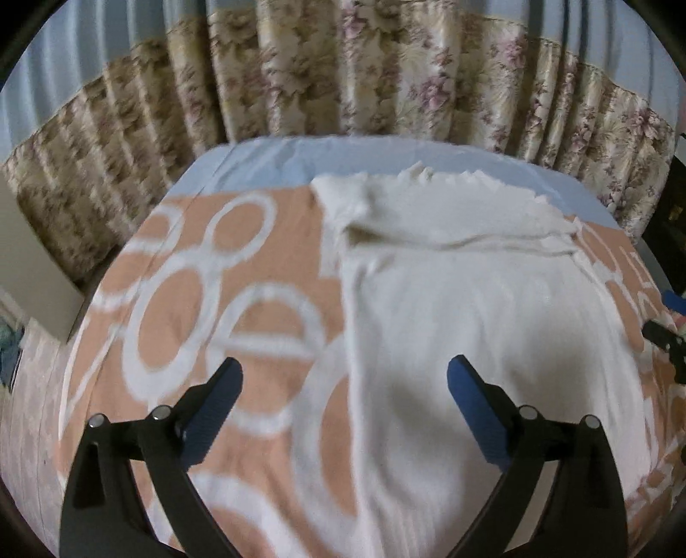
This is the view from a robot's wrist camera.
Any idea how far the peach bedspread located at (257, 266) is from point (501, 165)?
A. 0.319 metres
B. 0.552 metres
Answer: B
What's the range from the camera to the peach bedspread located at (257, 266)?
A. 0.154 metres
B. 0.285 metres
Answer: B
How much distance lies between point (400, 347) and point (207, 278), point to point?
A. 0.221 metres
B. 0.109 metres
Answer: A
